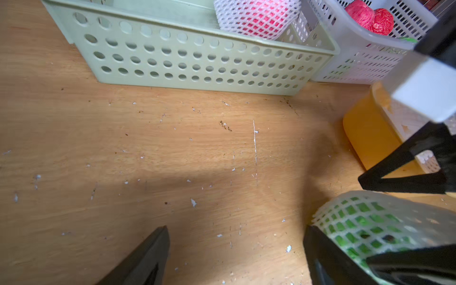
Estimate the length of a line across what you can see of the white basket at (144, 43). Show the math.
Physical span ≈ 27.3 cm
Edges: (64, 35), (337, 53)
Span in pixels = √((337 - 64)² + (53 - 35)²) = 274 px
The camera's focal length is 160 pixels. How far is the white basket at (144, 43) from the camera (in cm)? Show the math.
Distance from the camera = focal length · physical span / span in pixels = 160 · 27.3 / 274 = 15.9 cm
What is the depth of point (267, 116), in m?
0.233
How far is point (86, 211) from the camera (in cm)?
13.2
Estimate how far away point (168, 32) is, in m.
0.142
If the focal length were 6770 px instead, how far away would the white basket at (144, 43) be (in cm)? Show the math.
Distance from the camera = focal length · physical span / span in pixels = 6770 · 27.3 / 274 = 674.5 cm
